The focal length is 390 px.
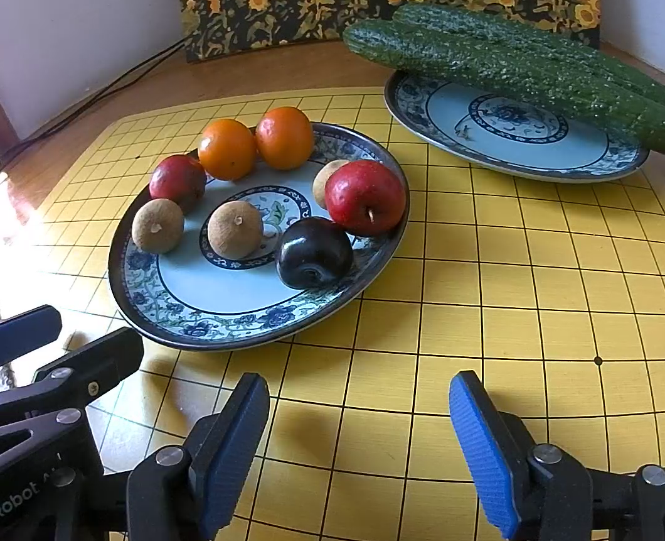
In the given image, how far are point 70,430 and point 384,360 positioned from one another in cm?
10.4

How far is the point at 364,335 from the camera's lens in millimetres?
142

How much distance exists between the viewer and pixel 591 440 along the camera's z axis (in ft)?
0.33

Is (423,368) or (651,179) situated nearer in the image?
(423,368)

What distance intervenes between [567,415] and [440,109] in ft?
0.64

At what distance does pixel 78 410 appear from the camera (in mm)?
78

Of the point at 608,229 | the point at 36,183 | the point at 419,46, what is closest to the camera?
the point at 608,229

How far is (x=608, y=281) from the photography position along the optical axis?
13.8 cm

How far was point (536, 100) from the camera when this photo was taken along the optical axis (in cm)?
18.4

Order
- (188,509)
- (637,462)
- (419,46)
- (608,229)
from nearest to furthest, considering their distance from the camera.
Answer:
(188,509), (637,462), (608,229), (419,46)

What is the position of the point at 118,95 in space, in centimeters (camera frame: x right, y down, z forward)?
(-27.4, -22.1, 39.9)

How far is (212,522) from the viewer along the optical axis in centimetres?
6.3

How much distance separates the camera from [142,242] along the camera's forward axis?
16.7 centimetres

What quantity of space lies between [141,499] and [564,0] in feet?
1.65

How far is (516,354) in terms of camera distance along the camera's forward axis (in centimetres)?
12.7

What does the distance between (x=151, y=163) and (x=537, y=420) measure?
0.28 meters

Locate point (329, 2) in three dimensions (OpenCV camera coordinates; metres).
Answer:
(-0.009, -0.291, 0.348)

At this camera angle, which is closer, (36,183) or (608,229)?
(608,229)

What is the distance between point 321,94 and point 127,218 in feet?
0.56

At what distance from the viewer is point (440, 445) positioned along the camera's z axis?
0.11 metres

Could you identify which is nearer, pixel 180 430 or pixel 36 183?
pixel 180 430

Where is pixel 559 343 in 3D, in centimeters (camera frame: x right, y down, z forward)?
(8.5, 2.7, 12.6)

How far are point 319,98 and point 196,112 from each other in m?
0.11
